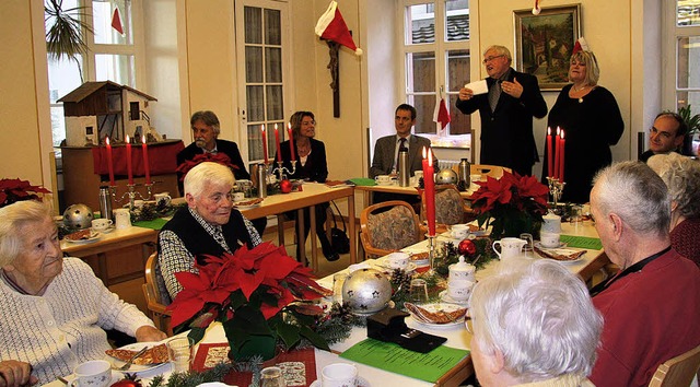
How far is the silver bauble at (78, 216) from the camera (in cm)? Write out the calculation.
Opposite edges: (62, 216), (93, 216)
Real size ≈ 18.2 cm
Apparent size = 93 − 62 = 31 px
Focal length ≈ 720 px
Distance from the camera = focal length × real size ÷ apparent size = 720 × 18.2 ÷ 31 = 422.7 cm
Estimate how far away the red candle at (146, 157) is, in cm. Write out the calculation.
Opposite edges: (143, 135), (148, 184)
Real size ≈ 32.6 cm
Apparent size = √((148 − 143)² + (184 − 135)²) = 49 px
Distance from the camera = focal length × real size ÷ apparent size = 720 × 32.6 ÷ 49 = 479.0 cm
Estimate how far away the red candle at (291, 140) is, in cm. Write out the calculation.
Opposite edges: (289, 122), (294, 162)
Real size ≈ 33.5 cm
Apparent size = √((294 − 289)² + (162 − 122)²) = 40 px
Distance from the camera = focal length × real size ÷ apparent size = 720 × 33.5 ÷ 40 = 603.0 cm
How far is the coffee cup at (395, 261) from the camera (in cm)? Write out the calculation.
Opposite edges: (384, 262), (409, 262)
Real size ≈ 11.2 cm
Apparent size = 409 − 384 = 25 px
Distance from the camera = focal length × real size ÷ apparent size = 720 × 11.2 ÷ 25 = 322.6 cm
